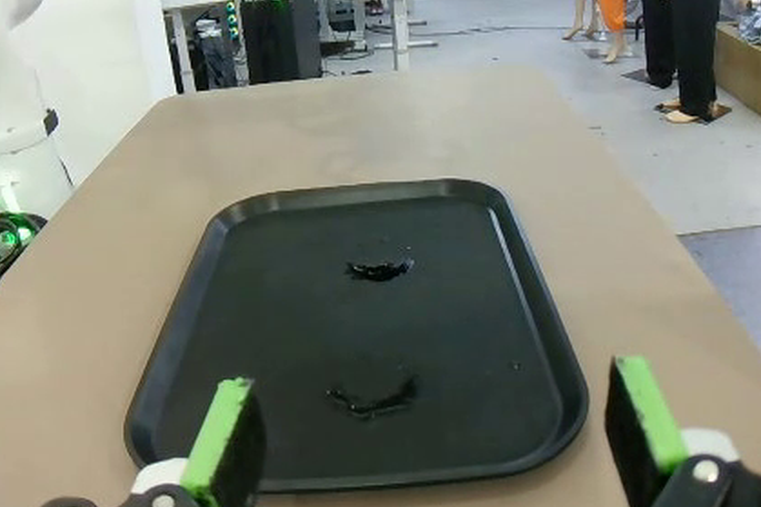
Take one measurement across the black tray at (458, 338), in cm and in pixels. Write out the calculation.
Physical size ≈ 26.5 cm
Edges: (154, 352), (560, 323)
Apparent size = √((560 − 154)² + (352 − 323)²) = 407 px
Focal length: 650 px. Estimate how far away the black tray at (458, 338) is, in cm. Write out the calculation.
Distance = focal length × physical size / apparent size = 650 × 26.5 / 407 = 42.3 cm
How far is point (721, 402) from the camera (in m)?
0.33
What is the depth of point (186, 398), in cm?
37.5
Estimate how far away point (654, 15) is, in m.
3.41
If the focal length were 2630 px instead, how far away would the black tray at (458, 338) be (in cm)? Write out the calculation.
Distance = focal length × physical size / apparent size = 2630 × 26.5 / 407 = 171.2 cm
